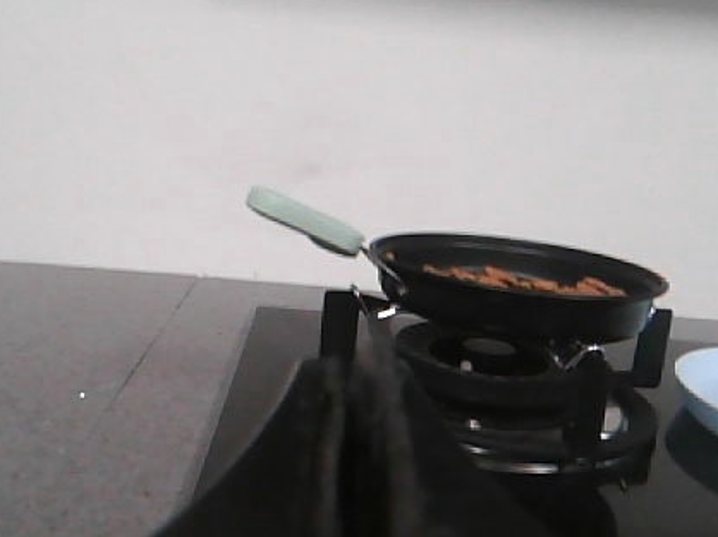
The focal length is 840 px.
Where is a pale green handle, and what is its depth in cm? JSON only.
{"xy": [330, 232], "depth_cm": 41.8}
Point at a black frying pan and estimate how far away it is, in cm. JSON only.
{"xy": [528, 313], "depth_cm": 40.0}
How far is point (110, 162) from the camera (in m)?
0.732
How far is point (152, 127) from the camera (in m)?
0.727
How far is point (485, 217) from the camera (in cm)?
75.0
